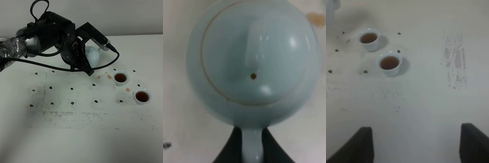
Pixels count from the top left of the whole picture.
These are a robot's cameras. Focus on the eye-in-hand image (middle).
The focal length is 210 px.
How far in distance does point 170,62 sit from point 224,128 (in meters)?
0.10

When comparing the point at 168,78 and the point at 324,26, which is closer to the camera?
the point at 324,26

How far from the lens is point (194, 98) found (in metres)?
0.23

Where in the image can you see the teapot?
[253, 61]

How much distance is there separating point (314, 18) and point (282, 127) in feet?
0.39

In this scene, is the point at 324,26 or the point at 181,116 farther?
the point at 181,116

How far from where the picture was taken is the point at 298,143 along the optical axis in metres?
0.22

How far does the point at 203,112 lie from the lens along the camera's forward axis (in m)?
0.23

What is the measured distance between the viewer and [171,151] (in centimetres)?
24.0

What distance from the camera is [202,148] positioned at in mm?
234

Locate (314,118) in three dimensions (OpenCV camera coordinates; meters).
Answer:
(0.072, 0.039, 0.214)

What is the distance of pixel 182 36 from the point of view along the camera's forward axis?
234mm

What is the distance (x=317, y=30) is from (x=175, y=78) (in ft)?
0.53

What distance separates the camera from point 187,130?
0.24 metres

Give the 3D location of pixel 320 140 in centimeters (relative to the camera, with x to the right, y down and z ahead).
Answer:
(7.9, 6.1, 21.3)

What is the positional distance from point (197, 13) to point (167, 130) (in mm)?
138

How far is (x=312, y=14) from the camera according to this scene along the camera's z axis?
0.695 feet
